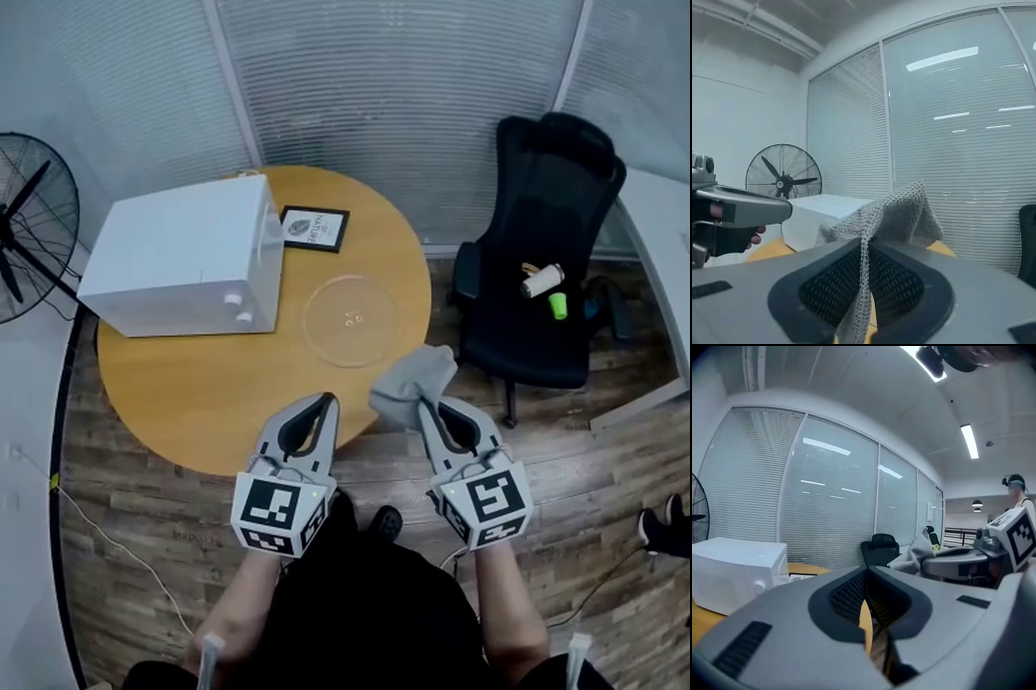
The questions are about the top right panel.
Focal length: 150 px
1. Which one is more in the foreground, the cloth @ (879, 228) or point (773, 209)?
Pretty sure it's the cloth @ (879, 228).
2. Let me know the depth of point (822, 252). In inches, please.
3.3 in or so.
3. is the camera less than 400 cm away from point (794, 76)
yes
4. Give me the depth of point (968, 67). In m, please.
0.765 m.
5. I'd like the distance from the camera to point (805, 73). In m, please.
The camera is 1.757 m from point (805, 73).
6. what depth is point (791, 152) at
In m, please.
Around 1.339 m.
